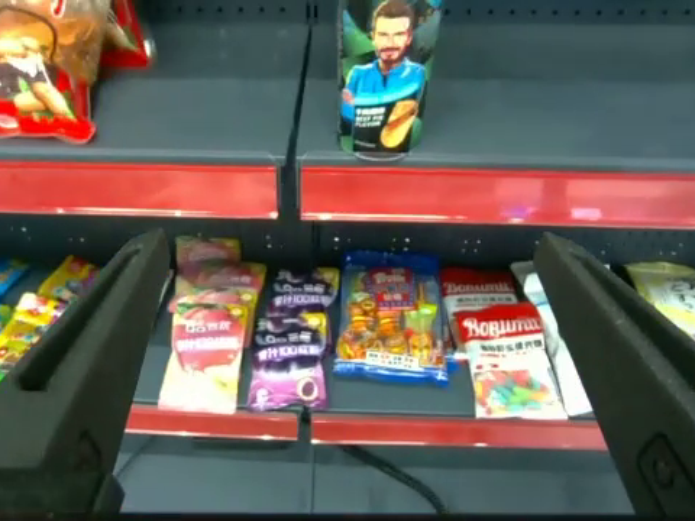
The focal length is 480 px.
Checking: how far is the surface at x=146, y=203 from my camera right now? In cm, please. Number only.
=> 36.9
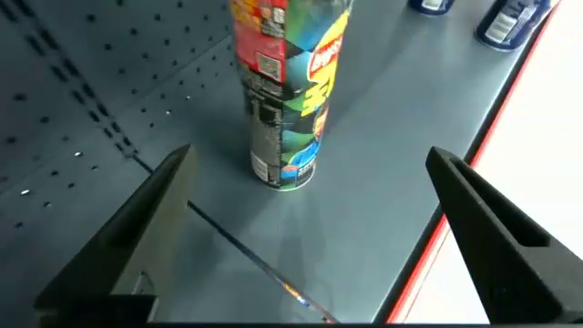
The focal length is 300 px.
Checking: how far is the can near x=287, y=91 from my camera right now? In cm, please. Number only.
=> 18.0
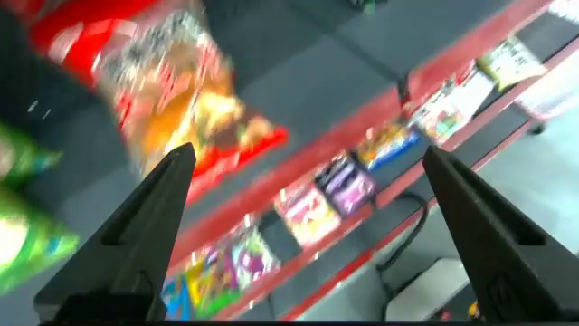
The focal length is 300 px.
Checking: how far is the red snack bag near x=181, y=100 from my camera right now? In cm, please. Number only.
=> 33.3
